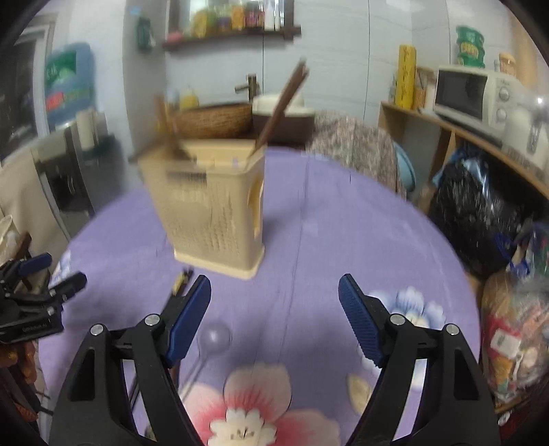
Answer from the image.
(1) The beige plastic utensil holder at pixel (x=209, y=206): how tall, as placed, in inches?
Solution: 6.0 in
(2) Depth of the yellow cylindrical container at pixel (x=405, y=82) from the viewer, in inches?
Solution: 28.5 in
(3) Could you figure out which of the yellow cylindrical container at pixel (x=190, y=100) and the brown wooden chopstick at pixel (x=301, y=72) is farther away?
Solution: the yellow cylindrical container
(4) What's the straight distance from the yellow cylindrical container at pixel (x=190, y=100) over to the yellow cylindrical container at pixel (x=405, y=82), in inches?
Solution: 45.3 in
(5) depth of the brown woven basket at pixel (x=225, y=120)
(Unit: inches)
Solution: 29.2 in
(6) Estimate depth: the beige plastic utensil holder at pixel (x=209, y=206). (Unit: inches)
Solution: 8.2 in
